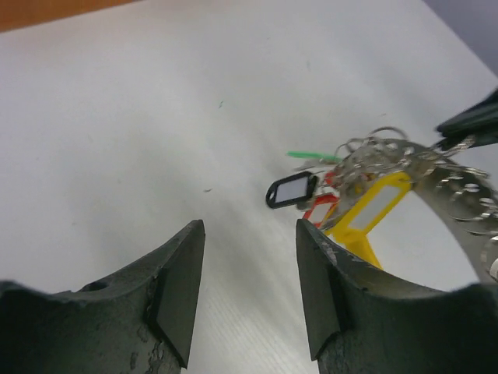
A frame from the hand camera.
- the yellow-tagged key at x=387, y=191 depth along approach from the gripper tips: 1.2 centimetres.
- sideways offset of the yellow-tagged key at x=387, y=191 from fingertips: Right: 6.8 centimetres.
